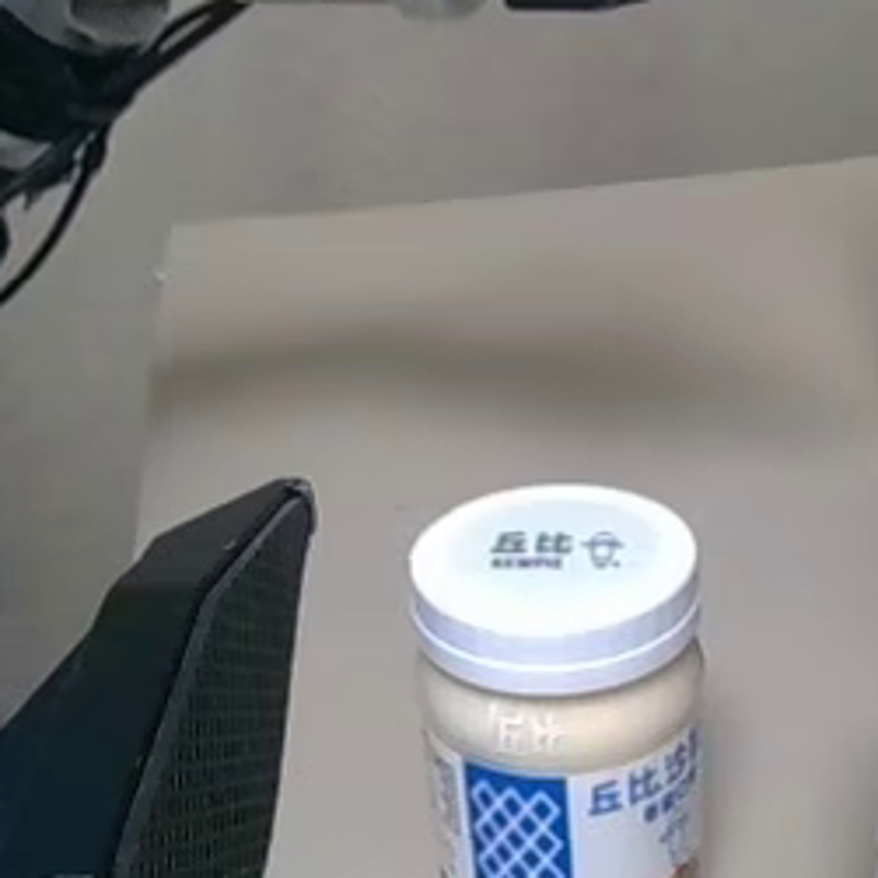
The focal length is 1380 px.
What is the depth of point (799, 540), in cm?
41.2
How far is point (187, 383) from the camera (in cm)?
54.0
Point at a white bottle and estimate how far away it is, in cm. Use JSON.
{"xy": [561, 673], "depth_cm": 23.5}
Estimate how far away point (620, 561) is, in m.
0.252
